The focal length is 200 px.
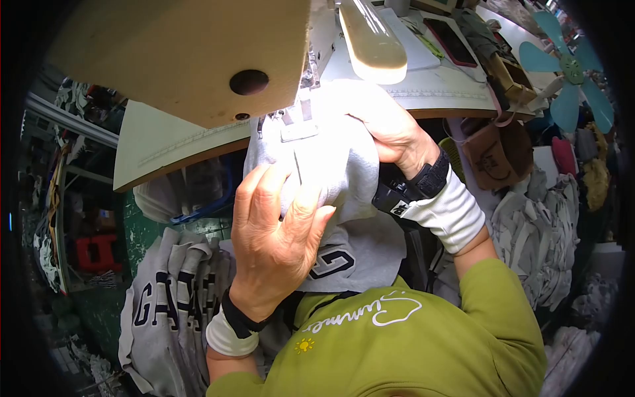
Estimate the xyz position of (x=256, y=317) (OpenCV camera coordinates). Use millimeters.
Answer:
(-64, 118, 172)

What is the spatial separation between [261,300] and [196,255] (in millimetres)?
257

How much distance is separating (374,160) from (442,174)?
80mm

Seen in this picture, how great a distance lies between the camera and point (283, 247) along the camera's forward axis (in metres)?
0.143

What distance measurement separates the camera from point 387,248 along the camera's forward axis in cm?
48.7

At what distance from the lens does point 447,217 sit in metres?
0.216

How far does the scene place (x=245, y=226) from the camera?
14.5 cm

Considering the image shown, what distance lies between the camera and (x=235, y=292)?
0.560 ft

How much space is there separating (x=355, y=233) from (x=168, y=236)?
0.444m

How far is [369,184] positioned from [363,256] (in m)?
0.296

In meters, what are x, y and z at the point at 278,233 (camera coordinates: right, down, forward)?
(-0.031, 0.025, 0.146)

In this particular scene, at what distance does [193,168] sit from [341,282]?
621mm

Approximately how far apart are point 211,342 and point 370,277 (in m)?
0.304

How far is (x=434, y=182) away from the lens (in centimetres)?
19.5

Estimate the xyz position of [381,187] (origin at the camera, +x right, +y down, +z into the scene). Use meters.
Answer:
(0.077, -0.015, 0.244)

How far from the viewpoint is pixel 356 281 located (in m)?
0.363

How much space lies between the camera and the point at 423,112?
29.9cm

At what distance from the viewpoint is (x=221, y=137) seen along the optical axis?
323 mm
